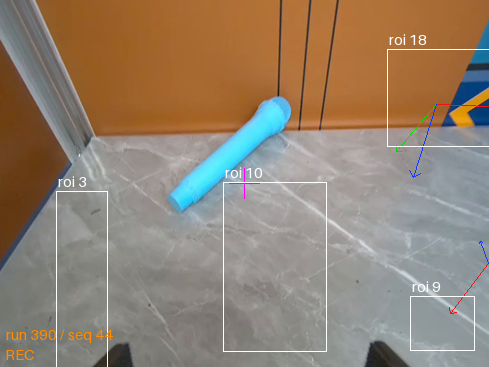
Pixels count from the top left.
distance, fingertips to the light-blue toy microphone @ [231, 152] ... 30.3 centimeters.
